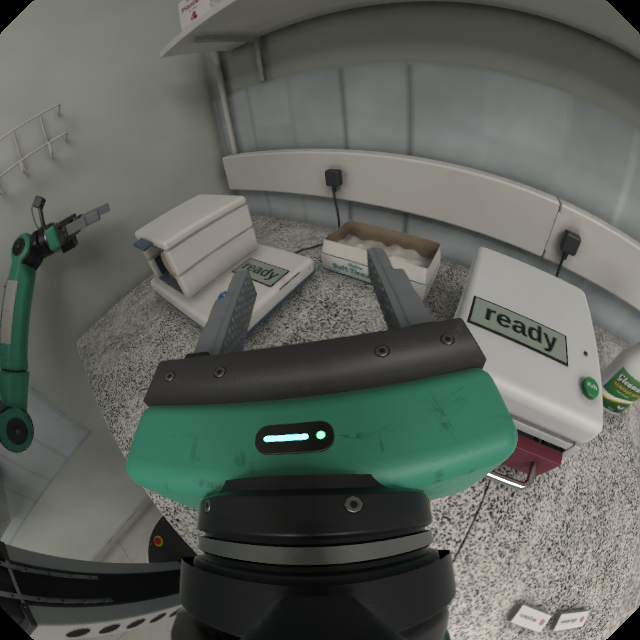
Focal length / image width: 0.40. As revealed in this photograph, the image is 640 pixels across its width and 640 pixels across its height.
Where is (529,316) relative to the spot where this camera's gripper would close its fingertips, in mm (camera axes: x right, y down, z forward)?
(240, 27, 60)

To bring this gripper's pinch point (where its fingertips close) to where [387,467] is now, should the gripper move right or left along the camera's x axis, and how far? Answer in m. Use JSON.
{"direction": "right", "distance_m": 0.021}

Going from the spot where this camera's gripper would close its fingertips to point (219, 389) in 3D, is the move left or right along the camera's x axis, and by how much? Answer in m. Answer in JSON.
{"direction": "left", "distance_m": 0.023}

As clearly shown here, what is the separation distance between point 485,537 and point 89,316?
3.201ft

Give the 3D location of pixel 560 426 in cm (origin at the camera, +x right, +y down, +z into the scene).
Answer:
(22.3, 9.9, 15.1)

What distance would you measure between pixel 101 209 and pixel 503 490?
88.7cm

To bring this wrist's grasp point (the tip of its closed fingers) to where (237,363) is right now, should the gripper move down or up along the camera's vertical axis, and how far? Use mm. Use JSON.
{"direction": "down", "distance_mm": 45}

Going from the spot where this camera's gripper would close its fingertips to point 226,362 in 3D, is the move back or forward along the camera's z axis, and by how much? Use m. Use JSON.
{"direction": "back", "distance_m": 0.082}

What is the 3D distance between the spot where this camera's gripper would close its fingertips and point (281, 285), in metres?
0.31

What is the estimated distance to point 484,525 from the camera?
19.6 cm

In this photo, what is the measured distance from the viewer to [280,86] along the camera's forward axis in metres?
0.45

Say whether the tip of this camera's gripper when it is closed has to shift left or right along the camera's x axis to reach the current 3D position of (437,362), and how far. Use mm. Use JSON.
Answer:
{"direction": "right", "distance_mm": 39}

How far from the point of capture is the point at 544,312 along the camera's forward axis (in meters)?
0.22

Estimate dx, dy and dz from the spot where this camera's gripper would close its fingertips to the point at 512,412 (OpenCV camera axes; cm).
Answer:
(18.6, 11.7, 2.2)

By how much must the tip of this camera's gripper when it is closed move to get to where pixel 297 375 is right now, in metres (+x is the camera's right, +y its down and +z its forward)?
(0.001, 0.046, -0.090)

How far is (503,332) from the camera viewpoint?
0.692ft

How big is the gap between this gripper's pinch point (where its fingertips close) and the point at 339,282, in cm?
37.0

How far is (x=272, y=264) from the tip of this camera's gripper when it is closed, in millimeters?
366

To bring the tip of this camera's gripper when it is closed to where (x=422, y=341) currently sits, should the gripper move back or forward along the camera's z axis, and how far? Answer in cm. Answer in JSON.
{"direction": "back", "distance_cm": 8.9}

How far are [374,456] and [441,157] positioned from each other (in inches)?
21.52
